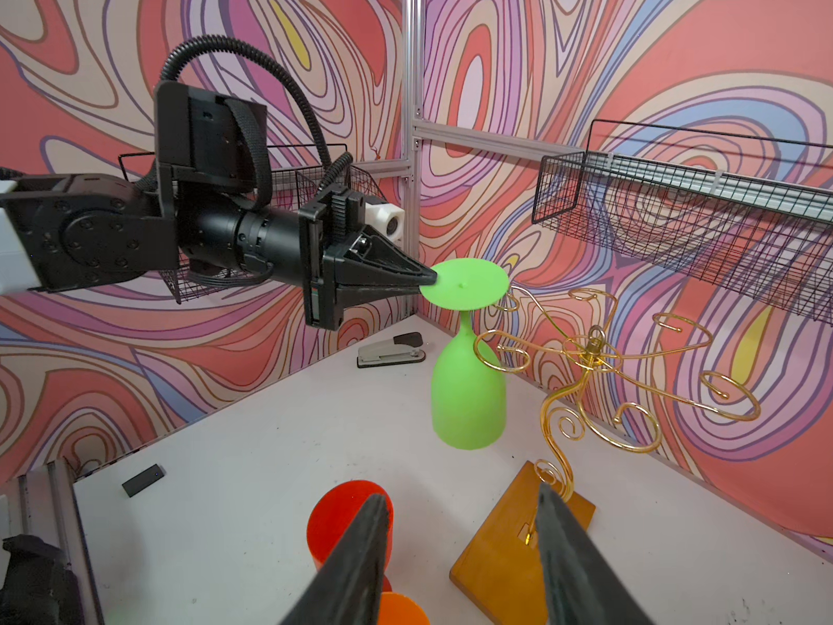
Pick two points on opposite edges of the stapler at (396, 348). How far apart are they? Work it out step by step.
Real size ≈ 14.1 cm
Opposite edges: (358, 353), (421, 346)
Size in pixels = sqrt((421 - 358)^2 + (353 - 346)^2) = 63 px
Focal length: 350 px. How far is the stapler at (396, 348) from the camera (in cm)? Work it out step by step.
Depth = focal length * real size / size in pixels = 350 * 14.1 / 63 = 78.3 cm
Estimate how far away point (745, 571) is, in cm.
49.7
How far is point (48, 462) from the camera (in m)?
0.549
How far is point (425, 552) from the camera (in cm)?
48.4
